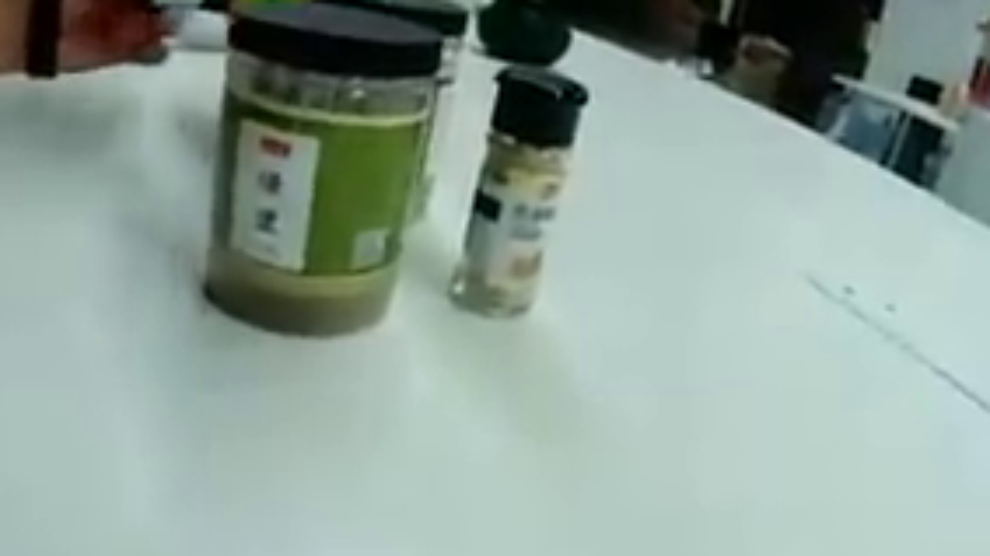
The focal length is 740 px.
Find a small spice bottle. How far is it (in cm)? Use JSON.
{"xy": [536, 106], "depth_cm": 30.0}
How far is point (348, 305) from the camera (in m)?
0.29
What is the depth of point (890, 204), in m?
0.72
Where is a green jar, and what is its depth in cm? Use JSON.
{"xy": [334, 89], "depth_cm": 25.3}
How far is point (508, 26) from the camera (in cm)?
97.5
